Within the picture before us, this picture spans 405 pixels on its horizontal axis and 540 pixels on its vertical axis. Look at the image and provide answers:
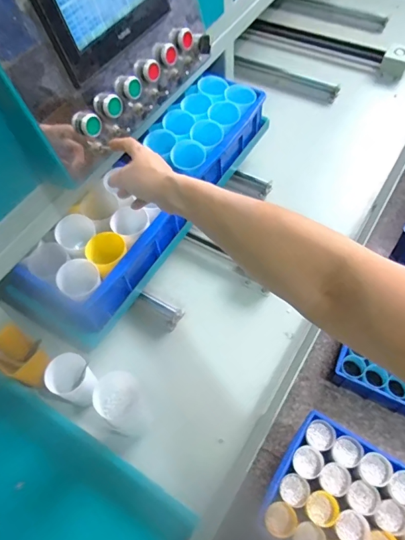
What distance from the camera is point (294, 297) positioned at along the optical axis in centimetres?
34.5

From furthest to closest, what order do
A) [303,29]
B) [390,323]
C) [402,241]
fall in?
[402,241] → [303,29] → [390,323]

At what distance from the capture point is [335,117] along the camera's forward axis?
1034 millimetres

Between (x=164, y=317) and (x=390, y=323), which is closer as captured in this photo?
(x=390, y=323)

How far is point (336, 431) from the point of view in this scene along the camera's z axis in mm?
894

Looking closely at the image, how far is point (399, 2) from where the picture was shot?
1.121m

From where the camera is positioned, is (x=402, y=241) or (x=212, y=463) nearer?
(x=212, y=463)

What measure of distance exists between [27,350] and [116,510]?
0.914ft

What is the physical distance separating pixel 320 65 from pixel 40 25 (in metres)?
0.822

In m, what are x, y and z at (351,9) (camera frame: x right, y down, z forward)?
(0.416, -0.732, 1.156)

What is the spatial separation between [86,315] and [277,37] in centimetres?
93.3

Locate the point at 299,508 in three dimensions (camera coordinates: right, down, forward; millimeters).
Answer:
(197, 485, 838)

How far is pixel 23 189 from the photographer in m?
0.561

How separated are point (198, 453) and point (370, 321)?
0.459m

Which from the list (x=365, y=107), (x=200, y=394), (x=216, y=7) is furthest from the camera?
(x=365, y=107)

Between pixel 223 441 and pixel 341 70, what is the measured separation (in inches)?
36.33

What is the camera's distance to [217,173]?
2.686ft

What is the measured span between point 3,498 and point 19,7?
612 mm

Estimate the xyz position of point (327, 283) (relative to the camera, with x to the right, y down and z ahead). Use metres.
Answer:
(0.095, 0.010, 0.312)

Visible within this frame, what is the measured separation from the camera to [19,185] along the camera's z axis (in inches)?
21.80

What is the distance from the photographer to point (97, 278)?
2.121 ft

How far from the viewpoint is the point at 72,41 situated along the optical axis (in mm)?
480

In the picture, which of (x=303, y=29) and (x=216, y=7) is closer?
(x=216, y=7)
